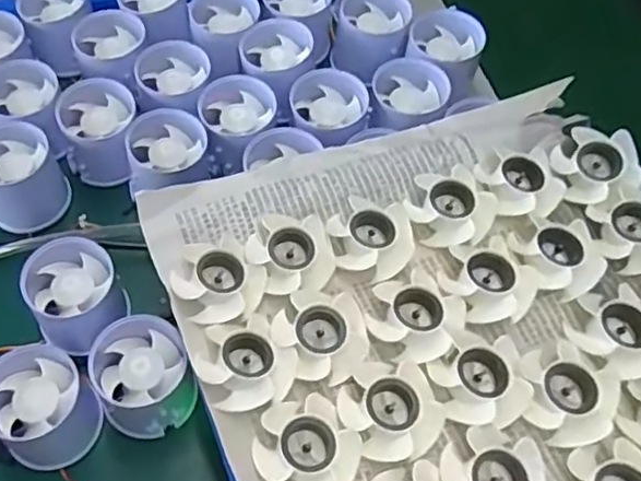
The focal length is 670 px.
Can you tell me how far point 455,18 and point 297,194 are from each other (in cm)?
21.5

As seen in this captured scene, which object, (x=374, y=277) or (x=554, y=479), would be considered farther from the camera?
(x=374, y=277)

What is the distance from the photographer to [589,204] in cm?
36.2

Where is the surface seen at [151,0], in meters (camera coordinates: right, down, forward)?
(-0.129, -0.182, 0.502)

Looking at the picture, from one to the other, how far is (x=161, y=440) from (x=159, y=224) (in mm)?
126

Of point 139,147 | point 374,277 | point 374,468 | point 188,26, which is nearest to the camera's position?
point 374,468

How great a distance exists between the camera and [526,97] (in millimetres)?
414

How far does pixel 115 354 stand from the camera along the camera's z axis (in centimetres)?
36.1

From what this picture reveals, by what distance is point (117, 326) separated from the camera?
14.02 inches

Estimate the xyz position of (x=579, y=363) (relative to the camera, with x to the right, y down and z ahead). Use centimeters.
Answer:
(11.3, 5.4, 30.9)

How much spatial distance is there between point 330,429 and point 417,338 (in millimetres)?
60

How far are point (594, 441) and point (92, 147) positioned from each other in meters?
0.334

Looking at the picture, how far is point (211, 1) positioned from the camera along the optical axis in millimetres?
496

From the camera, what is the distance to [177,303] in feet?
1.040

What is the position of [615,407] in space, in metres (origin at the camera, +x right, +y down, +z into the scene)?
(0.127, 0.073, 0.307)

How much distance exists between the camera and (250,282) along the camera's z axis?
316 mm

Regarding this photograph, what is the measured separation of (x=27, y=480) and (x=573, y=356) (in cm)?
29.7

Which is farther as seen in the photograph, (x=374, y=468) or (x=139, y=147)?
(x=139, y=147)

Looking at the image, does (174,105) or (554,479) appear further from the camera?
(174,105)

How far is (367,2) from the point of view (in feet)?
1.670

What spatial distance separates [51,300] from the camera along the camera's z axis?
0.373m

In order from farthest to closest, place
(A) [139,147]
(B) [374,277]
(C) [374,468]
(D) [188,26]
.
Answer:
(D) [188,26]
(A) [139,147]
(B) [374,277]
(C) [374,468]

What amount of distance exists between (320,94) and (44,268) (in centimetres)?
21.5
